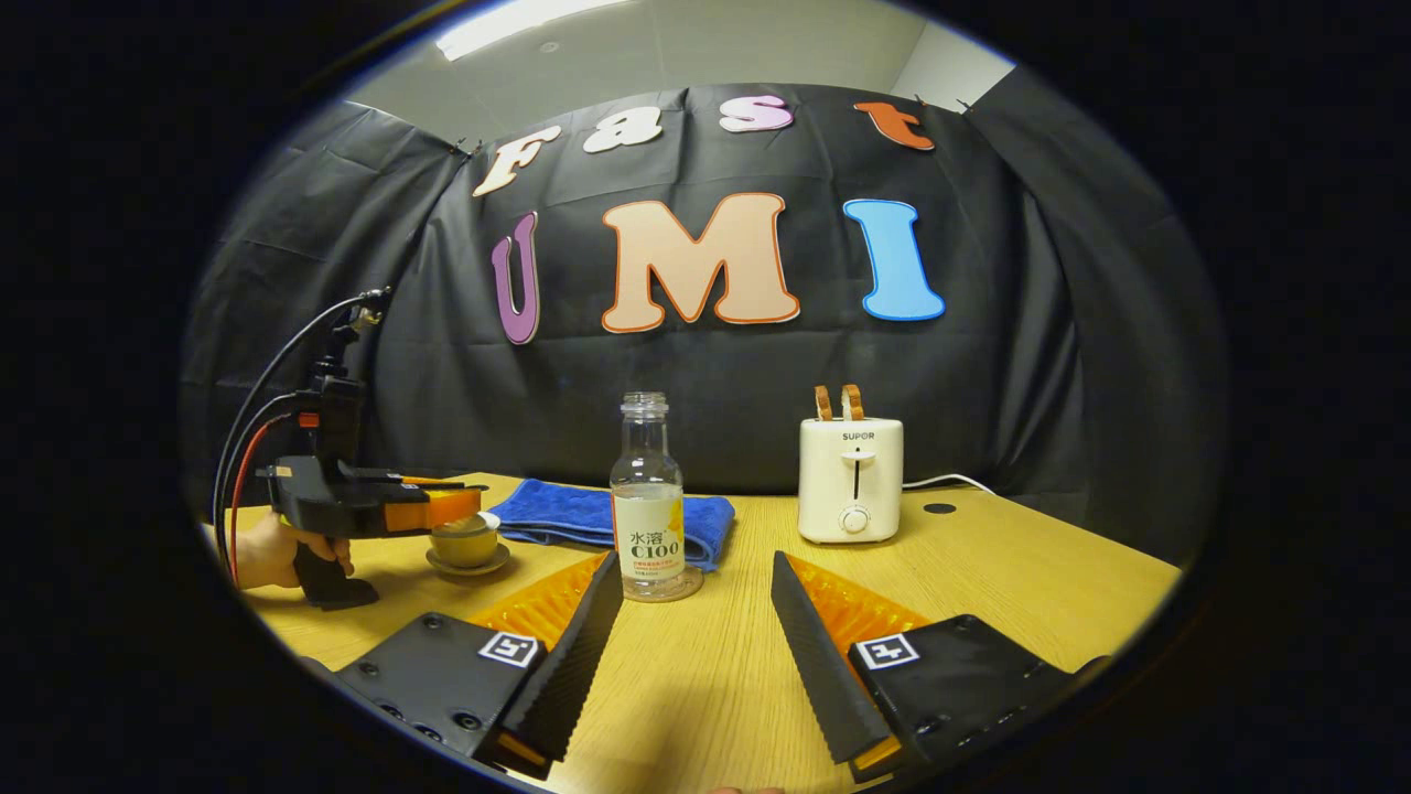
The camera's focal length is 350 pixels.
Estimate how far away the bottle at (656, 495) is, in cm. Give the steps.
Actual size ≈ 6.2 cm
Edge pixels: (611, 504), (683, 490)
Size in the image = sqrt((683 - 611)^2 + (504 - 490)^2) = 73 px
Distance = focal length * actual size / size in the image = 350 * 6.2 / 73 = 29.7 cm
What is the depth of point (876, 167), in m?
0.541
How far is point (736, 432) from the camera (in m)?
0.624
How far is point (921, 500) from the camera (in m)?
0.515
